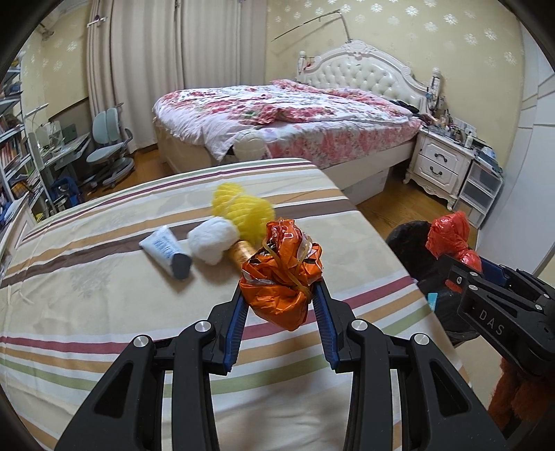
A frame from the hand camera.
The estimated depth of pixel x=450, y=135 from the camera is 127 cm.
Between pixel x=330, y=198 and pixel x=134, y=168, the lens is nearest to pixel x=330, y=198.
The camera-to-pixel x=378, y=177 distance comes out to 138 cm.
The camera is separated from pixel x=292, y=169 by 38 cm.
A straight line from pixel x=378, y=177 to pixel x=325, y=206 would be 131 cm long.
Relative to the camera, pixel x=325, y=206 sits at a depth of 30 cm.
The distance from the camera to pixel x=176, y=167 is 161 cm.
